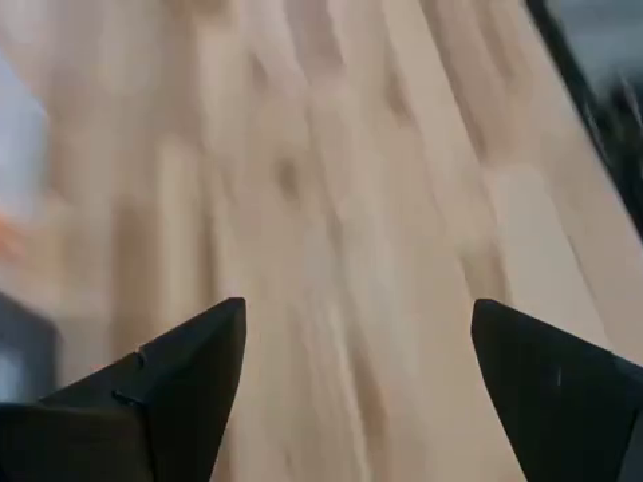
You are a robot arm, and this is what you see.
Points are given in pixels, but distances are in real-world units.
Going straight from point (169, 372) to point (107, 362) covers 12 inches.
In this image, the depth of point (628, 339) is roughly 12 inches.
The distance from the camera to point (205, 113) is 16 inches.
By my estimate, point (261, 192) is 15 inches from the camera.
